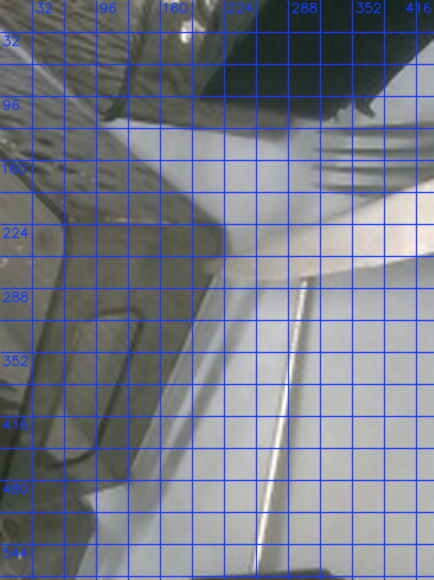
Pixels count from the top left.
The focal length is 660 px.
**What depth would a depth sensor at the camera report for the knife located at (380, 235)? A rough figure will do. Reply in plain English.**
About 21 cm from the camera.

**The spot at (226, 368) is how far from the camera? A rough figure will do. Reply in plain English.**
Depth: 28 cm.

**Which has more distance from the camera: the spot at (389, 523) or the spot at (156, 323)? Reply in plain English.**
The spot at (156, 323) is the more distant one.

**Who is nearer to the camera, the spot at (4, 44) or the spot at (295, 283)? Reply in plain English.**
I'd say the spot at (295, 283).

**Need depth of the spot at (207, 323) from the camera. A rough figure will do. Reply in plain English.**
Around 29 cm.

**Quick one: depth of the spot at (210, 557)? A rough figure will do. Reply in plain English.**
That's 29 cm.

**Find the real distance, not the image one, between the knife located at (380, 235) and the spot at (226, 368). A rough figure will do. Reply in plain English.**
The distance is about 10 cm.

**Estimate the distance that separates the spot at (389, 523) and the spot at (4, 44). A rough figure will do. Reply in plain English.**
~34 cm

